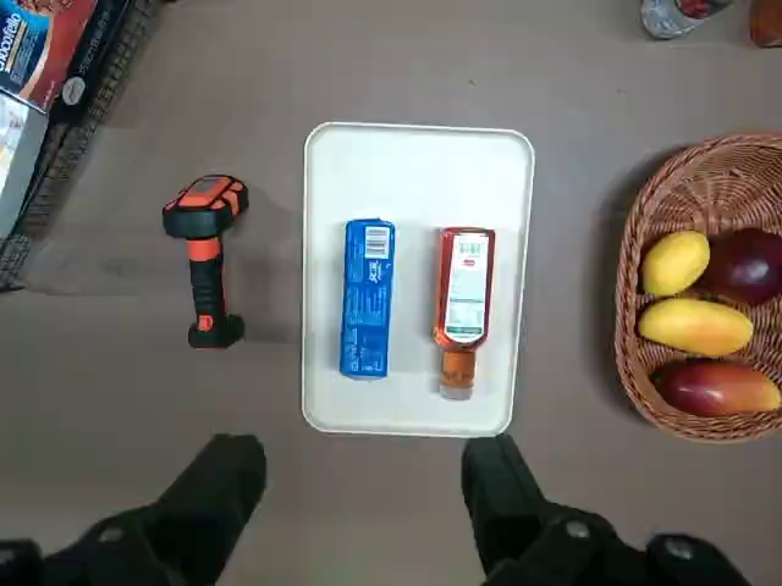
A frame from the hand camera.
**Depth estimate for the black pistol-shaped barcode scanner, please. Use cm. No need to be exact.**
48 centimetres.

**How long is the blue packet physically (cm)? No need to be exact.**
18 centimetres.

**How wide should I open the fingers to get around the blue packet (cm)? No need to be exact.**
5 centimetres.

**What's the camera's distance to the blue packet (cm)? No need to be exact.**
51 centimetres.

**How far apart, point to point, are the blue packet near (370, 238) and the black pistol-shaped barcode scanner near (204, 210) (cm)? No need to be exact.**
17 centimetres.

